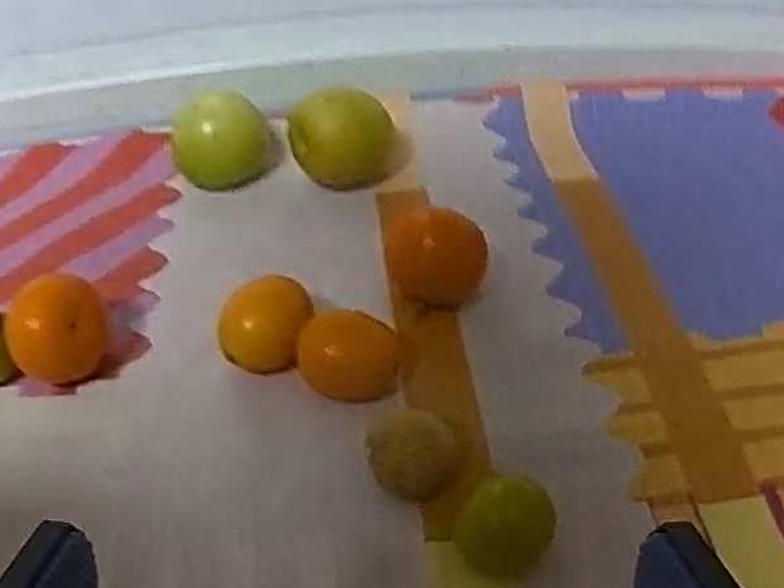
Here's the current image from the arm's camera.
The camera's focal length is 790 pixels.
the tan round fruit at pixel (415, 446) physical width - 30 mm
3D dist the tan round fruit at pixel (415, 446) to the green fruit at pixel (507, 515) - 36 mm
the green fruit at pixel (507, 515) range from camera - 210 mm
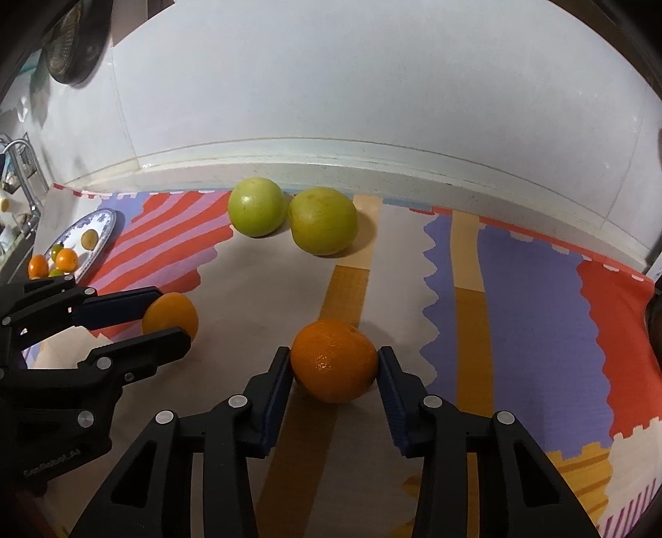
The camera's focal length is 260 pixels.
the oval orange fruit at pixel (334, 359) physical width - 39 mm
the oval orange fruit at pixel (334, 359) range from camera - 100 mm
